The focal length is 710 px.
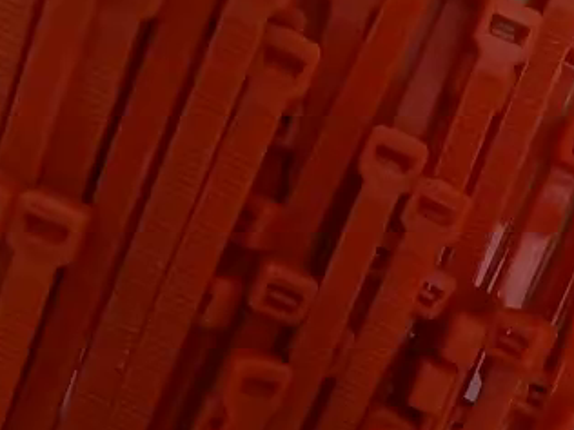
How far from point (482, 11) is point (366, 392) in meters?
0.061

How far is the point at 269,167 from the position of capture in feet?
0.365

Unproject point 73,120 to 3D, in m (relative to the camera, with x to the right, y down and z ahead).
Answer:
(-0.029, -0.013, 0.102)

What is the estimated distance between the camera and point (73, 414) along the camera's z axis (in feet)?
0.345

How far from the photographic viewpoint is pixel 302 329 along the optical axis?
0.107m

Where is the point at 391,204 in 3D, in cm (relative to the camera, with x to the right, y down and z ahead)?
(1.6, -0.2, 10.8)

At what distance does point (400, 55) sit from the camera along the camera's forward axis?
0.109 m

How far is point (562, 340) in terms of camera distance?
0.361 feet

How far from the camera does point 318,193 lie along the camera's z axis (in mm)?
109

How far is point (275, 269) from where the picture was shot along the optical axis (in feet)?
0.345

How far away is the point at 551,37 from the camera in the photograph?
0.110 metres

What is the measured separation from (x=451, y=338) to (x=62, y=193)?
0.201 ft

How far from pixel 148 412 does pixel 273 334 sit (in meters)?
0.022

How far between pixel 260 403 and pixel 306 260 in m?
0.023

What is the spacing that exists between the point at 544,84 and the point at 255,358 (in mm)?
62

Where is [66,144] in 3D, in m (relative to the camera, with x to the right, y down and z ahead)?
(-0.030, -0.009, 0.103)

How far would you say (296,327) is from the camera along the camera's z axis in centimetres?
10.8
